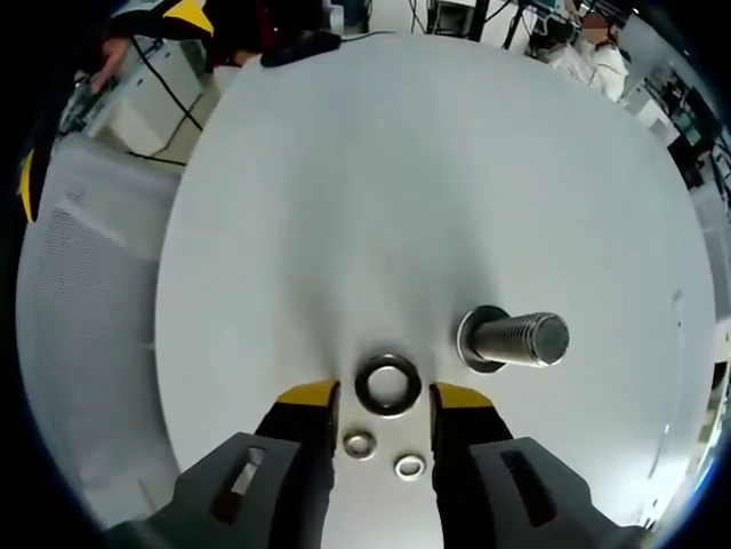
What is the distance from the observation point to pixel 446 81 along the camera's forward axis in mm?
182

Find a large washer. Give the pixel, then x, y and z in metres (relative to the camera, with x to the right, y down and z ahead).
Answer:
(388,382), at (0.008, 0.055, 0.123)

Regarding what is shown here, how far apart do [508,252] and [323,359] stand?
0.426 ft

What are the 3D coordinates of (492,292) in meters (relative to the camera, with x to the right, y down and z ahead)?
(0.071, 0.007, 0.132)

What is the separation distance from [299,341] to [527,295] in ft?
0.46

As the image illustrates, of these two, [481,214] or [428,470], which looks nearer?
[428,470]

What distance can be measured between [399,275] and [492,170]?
0.11 m

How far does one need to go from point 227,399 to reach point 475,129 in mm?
274

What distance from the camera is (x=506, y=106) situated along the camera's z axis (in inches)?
6.82

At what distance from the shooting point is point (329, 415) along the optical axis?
82 millimetres

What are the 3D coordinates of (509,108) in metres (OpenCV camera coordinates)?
(0.140, -0.177, 0.173)

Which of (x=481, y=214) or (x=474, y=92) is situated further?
(x=474, y=92)

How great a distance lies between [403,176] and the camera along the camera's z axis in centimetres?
15.2

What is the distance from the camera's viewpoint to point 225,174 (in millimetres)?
160

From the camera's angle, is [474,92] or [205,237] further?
[474,92]

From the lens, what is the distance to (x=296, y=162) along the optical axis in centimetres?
15.8

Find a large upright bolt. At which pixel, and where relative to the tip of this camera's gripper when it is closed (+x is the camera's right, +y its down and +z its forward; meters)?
(514, 340), offset (0.046, -0.041, -0.052)

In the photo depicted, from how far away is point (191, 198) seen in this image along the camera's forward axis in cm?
15.7

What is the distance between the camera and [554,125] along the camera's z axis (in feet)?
0.56
